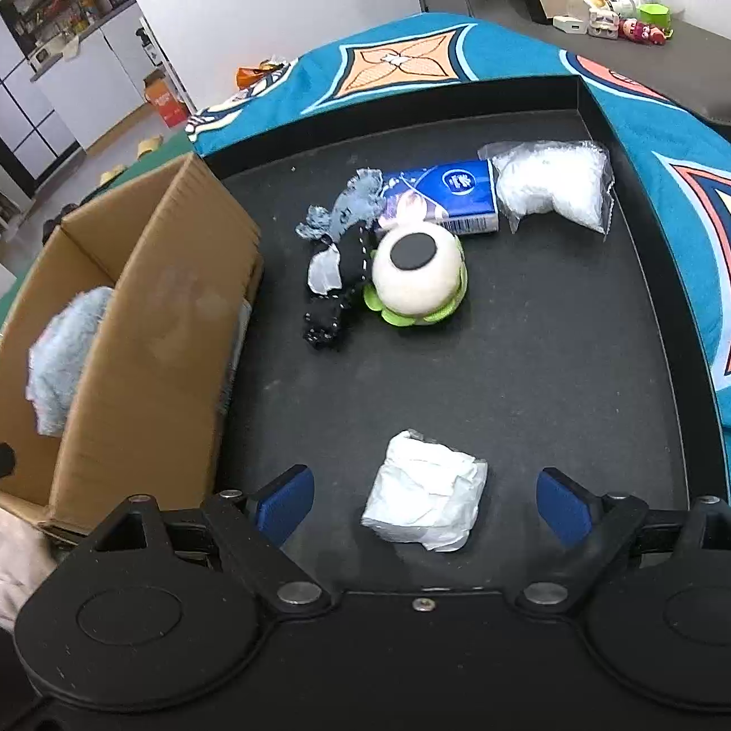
[request] Suppose the black tray at <525, 365> gets bumped leftward in the photo. Does that move it toward the centre?
(A) no
(B) yes
[reply] (B) yes
[request] If the grey rag and the crumpled white tissue wad were towed in a line straight toward the camera, would the grey rag be in front?
(A) yes
(B) no
[reply] (B) no
[request] Where would you grab the box at <148, 348>, its left or right side, to pull it in toward the middle of the image?
(A) right
(B) left
[reply] (A) right
[request] To slide the box at <148, 348> to the nearest side edge of the photo, which way should it move, left or right?
(A) right
(B) left
[reply] (B) left
[request] After mirroring the image top-to-bottom, which would appear higher, the grey rag or the crumpled white tissue wad?
(A) the crumpled white tissue wad
(B) the grey rag
[reply] (A) the crumpled white tissue wad
